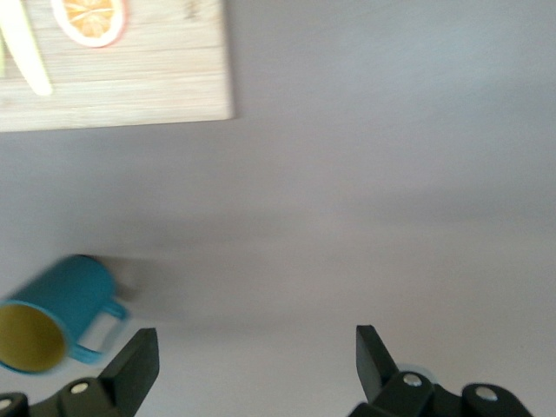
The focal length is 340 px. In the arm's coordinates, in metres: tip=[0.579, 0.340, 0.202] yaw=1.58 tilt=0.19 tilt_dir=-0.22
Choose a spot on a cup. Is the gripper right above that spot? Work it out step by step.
Cup: at (58, 313)
Going straight down, the gripper lands at: (276, 209)
Gap right in the image ≈ -0.193 m
Gap up in the image ≈ -0.070 m
Image right, in the arm's axes = (cos(yaw), sin(yaw)) = (cos(1.58), sin(1.58)) = (-0.009, 1.000)
Image up, in the arm's axes = (-sin(yaw), cos(yaw)) = (-1.000, -0.009)
Move = gap right × image right + gap up × image up = -0.193 × (-0.009, 1.000) + (-0.070) × (-1.000, -0.009) = (0.072, -0.192) m
New position = tip + move = (0.579, 0.340) + (0.072, -0.192) = (0.651, 0.148) m
Distance to move = √(0.072² + (-0.192)²) = 0.205 m
Lined up (within 0.02 m)? 0.205 ≥ 0.02, so no
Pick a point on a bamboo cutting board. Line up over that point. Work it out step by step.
Bamboo cutting board: at (162, 74)
Going straight down, the gripper lands at: (276, 209)
Gap right in the image ≈ -0.100 m
Gap up in the image ≈ 0.134 m
Image right, in the arm's axes = (cos(yaw), sin(yaw)) = (cos(1.58), sin(1.58)) = (-0.009, 1.000)
Image up, in the arm's axes = (-sin(yaw), cos(yaw)) = (-1.000, -0.009)
Move = gap right × image right + gap up × image up = -0.100 × (-0.009, 1.000) + 0.134 × (-1.000, -0.009) = (-0.133, -0.101) m
New position = tip + move = (0.579, 0.340) + (-0.133, -0.101) = (0.446, 0.239) m
Distance to move = √((-0.133)² + (-0.101)²) = 0.167 m
Already lined up (within 0.02 m)? 0.167 ≥ 0.02, so no
